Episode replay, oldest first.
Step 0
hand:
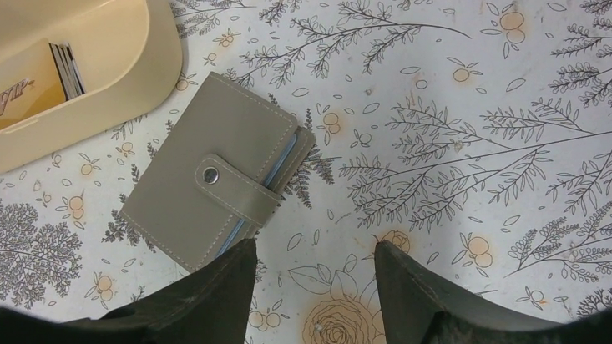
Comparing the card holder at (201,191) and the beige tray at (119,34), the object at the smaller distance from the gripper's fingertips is the card holder.
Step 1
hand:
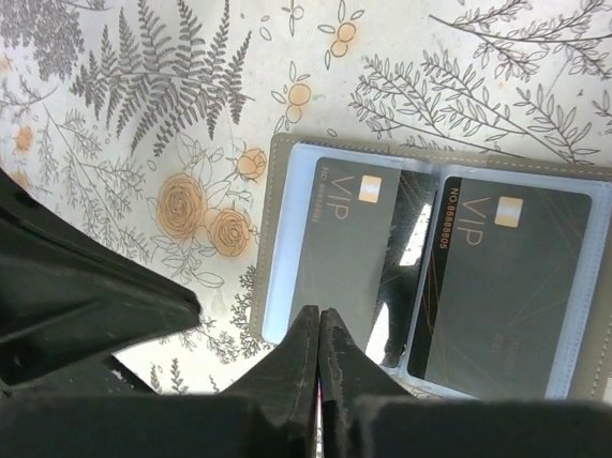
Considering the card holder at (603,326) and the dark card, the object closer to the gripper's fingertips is the dark card.
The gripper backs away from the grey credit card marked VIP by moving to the left.
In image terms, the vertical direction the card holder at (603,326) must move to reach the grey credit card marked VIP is up.
